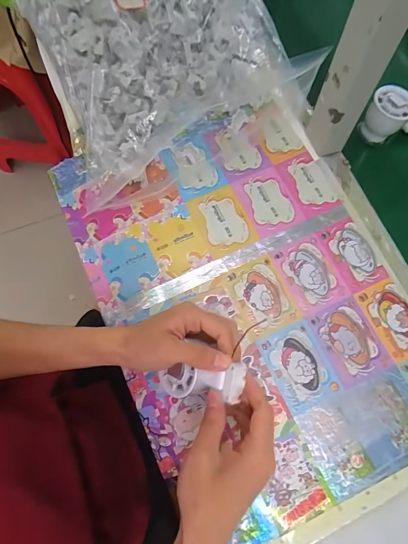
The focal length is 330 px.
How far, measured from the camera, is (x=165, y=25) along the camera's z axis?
0.44 meters

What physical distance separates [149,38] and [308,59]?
0.657ft

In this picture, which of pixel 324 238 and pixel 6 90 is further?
pixel 6 90

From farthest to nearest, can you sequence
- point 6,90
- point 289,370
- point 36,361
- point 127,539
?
point 6,90
point 127,539
point 289,370
point 36,361

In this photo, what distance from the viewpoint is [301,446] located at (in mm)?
335

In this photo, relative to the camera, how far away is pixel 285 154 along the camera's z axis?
45.7cm

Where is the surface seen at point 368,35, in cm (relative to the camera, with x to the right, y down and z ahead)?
(15.6, -22.1, 32.2)

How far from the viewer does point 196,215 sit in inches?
16.98

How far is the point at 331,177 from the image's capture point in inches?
17.67

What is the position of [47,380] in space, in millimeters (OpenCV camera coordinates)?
(-211, 149, 437)

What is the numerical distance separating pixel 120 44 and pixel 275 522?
564mm

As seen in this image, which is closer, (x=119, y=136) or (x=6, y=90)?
(x=119, y=136)

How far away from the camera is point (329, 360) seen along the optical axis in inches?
14.36

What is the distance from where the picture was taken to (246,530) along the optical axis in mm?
308

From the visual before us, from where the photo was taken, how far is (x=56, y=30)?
0.45m

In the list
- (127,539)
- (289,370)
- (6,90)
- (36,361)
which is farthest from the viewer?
(6,90)

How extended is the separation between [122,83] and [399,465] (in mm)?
554

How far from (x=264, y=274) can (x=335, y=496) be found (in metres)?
0.25

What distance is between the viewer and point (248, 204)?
43.2cm

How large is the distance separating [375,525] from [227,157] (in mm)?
453

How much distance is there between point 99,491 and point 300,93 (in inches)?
22.98

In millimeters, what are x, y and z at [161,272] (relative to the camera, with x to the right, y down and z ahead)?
(-52, 2, 405)

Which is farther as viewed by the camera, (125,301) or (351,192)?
(351,192)
